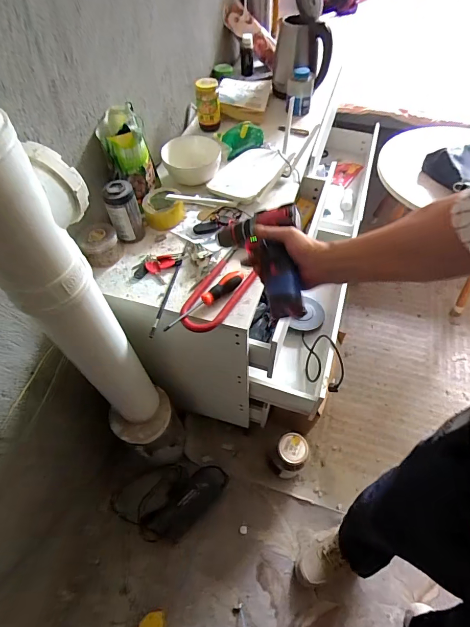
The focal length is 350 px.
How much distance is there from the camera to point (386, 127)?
1.589 metres

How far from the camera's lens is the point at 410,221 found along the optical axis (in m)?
0.417

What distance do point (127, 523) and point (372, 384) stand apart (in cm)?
97.1

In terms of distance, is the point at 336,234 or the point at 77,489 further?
the point at 336,234

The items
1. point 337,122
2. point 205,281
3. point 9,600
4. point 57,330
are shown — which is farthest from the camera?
point 337,122

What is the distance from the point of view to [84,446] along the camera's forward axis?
1.035 meters

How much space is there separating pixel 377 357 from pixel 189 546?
95.4 cm

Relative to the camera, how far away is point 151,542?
1.090 m

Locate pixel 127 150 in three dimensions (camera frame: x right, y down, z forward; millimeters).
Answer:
(-225, -344, 746)

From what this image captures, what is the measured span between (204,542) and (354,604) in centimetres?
45.8

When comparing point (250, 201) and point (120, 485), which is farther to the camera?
point (120, 485)

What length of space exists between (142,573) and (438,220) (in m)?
1.212

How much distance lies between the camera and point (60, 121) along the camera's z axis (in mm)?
655

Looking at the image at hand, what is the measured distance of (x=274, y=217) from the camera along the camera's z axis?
0.580 metres

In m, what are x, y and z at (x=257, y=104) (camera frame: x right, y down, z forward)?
(0.070, -0.654, 1.111)

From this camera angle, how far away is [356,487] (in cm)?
117.4

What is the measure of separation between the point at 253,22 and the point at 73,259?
4.081ft

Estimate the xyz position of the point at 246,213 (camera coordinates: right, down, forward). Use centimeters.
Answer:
(2.8, -24.7, 87.5)

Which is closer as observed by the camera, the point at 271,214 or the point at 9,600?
the point at 271,214

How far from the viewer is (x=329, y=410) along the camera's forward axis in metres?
1.301

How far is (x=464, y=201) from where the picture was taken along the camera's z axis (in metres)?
0.359

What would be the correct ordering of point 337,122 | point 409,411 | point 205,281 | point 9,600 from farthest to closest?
point 337,122
point 409,411
point 9,600
point 205,281

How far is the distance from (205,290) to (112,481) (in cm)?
75.8
